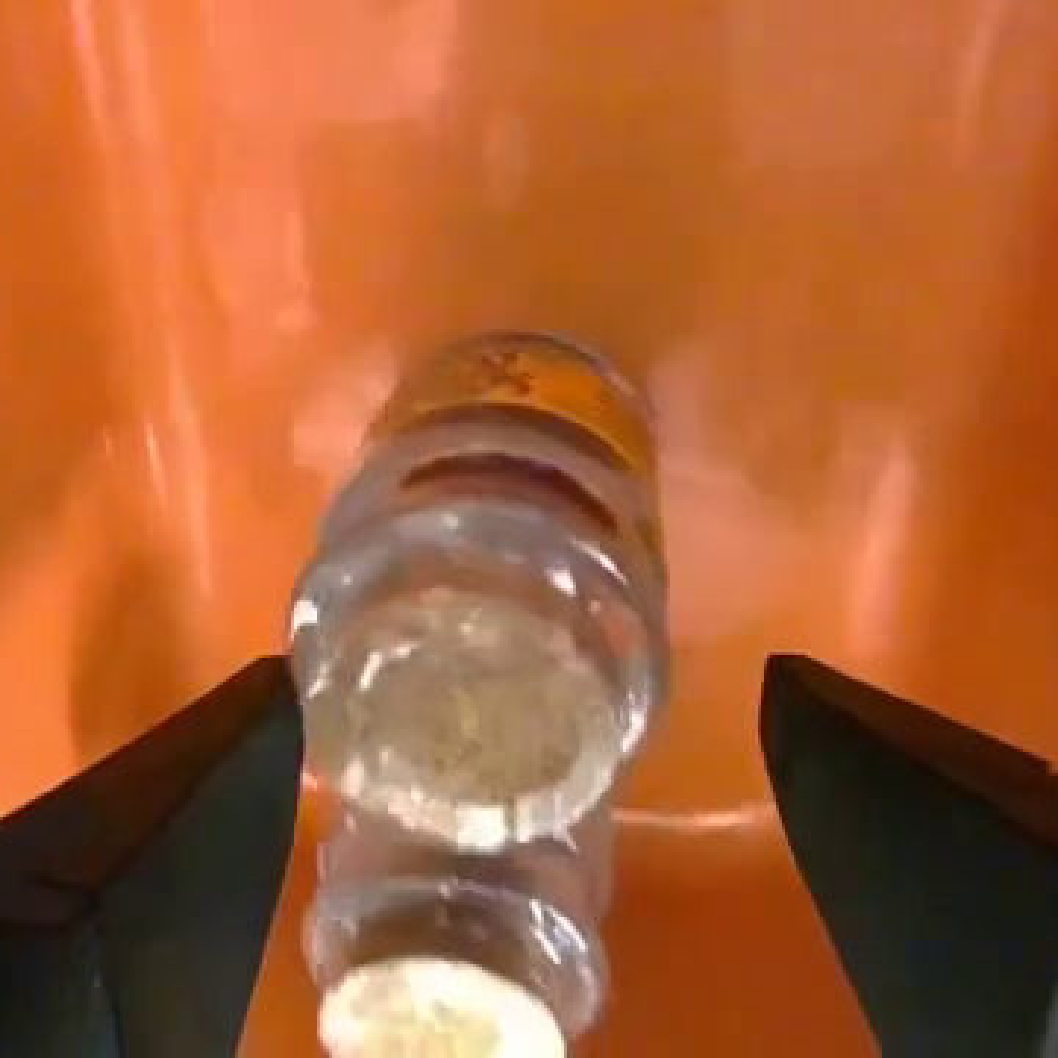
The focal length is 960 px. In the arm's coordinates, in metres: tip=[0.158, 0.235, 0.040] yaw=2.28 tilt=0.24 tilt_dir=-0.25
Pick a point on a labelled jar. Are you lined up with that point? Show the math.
Labelled jar: at (477, 601)
Where the gripper would land: (539, 693)
Error right in the picture ~ -0.006 m
Error up in the picture ~ 0.019 m
Picture right, in the arm's axes = (cos(yaw), sin(yaw)) = (cos(2.28), sin(2.28)) = (-0.651, 0.759)
Picture up, in the arm's axes = (-sin(yaw), cos(yaw)) = (-0.759, -0.651)
Move = error right * picture right + error up * picture up = -0.006 * (-0.651, 0.759) + 0.019 * (-0.759, -0.651) = (-0.011, -0.017) m
Target = tip + move = (0.158, 0.235) + (-0.011, -0.017) = (0.147, 0.218) m
Distance to move = sqrt((-0.011)**2 + (-0.017)**2) = 0.02025 m
Lined up (within 0.02 m)? 0.02025 >= 0.02, so no
